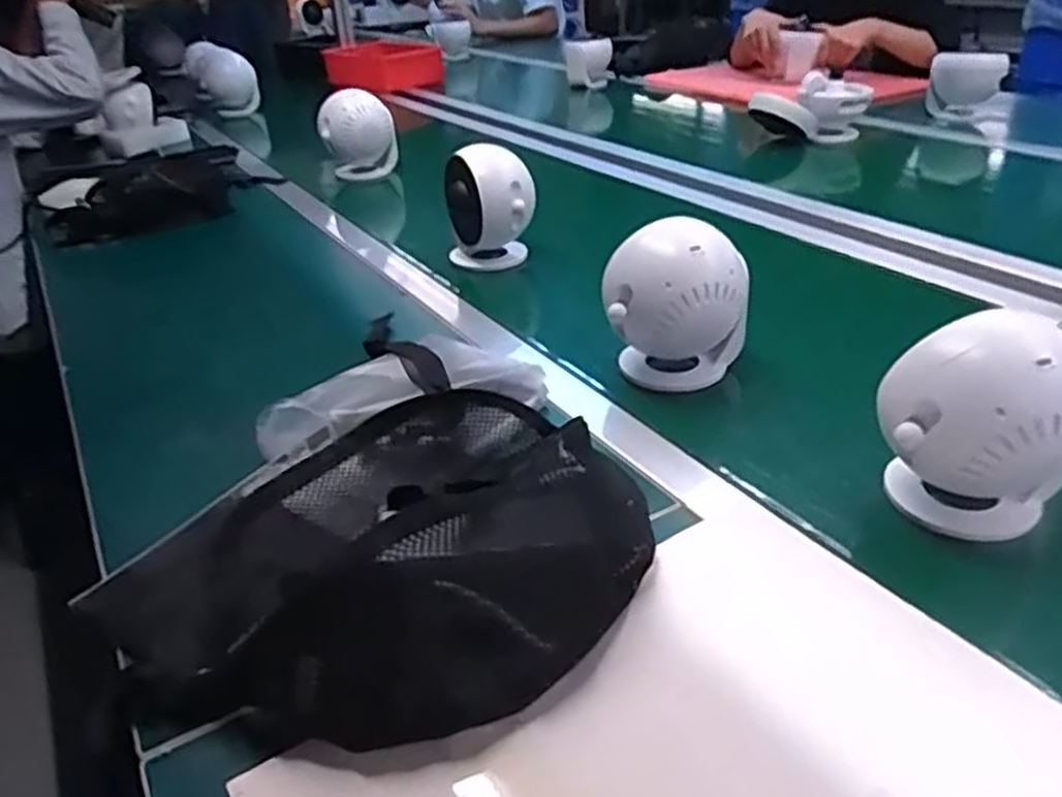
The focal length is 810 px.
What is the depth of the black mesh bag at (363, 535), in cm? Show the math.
Opposite edges: (172, 723), (518, 399)
Real size ≈ 27.6 cm
Apparent size = √((518 - 172)² + (723 - 399)²) = 474 px
Depth = focal length · real size / apparent size = 810 · 27.6 / 474 = 47.2 cm
